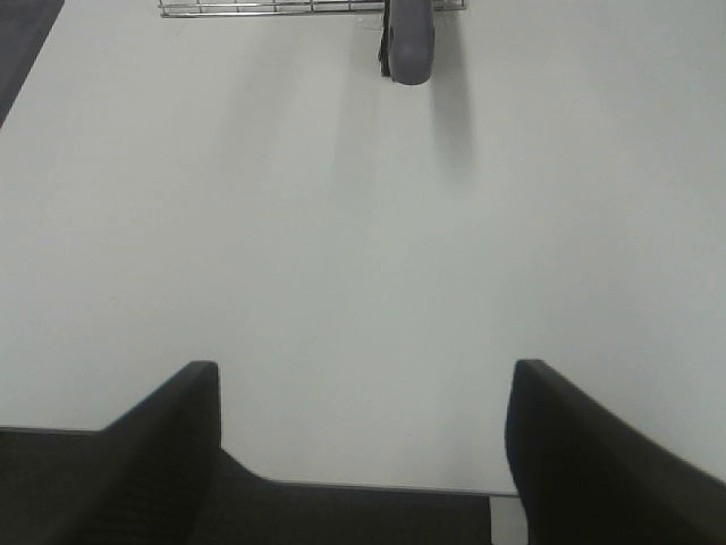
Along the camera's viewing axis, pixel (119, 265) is 16.8 inches out.
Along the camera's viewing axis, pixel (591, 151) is 18.2 inches out.
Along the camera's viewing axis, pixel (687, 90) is 19.3 inches out.
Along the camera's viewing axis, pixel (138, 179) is 18.3 inches out.
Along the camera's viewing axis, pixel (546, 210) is 17.2 inches out.
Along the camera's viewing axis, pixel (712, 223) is 16.8 inches out.
